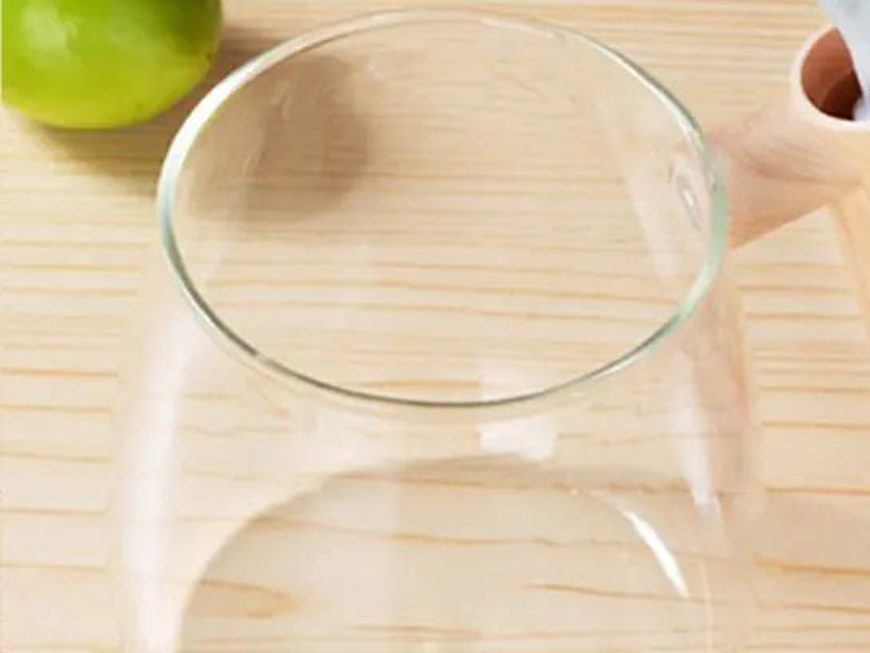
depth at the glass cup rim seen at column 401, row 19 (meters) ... 0.603
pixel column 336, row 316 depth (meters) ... 0.614
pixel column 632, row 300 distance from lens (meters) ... 0.608
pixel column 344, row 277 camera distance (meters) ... 0.613
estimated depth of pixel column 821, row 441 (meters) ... 0.676
